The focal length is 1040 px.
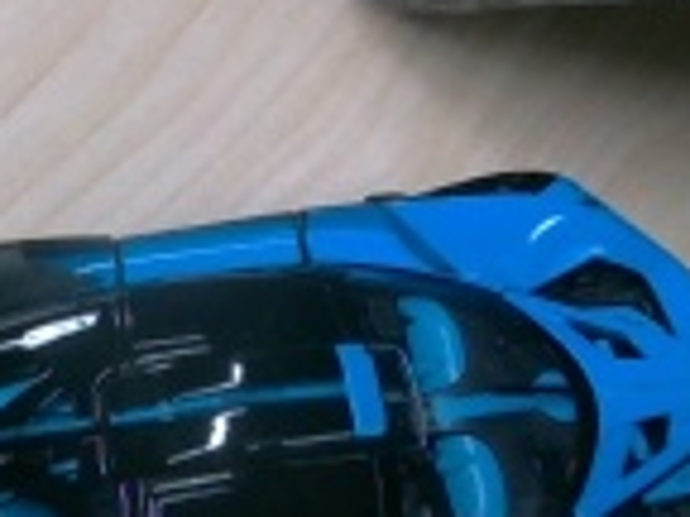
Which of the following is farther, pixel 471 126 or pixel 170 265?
pixel 471 126

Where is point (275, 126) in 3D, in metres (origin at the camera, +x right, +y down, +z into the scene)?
(-0.012, -0.022, 0.179)

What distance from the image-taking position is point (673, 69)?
0.652ft

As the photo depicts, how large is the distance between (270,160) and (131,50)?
34mm

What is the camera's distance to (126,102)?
17.7 cm

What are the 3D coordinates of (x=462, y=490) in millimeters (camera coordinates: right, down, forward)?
(13, 27, 120)

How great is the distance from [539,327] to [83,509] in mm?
62

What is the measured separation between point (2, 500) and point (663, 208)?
0.121 meters

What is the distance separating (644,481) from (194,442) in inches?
2.20

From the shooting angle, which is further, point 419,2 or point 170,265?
point 419,2

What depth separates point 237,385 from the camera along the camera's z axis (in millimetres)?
116

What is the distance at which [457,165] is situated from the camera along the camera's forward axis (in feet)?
0.591

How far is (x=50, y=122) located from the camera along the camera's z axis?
0.173 meters

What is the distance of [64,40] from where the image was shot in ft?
0.598

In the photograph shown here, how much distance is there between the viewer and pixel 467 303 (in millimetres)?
136

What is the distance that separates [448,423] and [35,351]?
0.049 metres

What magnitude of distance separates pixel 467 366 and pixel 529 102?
7.5 cm

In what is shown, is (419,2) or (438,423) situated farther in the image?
(419,2)

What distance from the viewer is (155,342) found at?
11.8 cm

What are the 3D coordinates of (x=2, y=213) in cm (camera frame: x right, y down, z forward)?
(-5.5, -0.7, 16.2)

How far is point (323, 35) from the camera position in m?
0.191
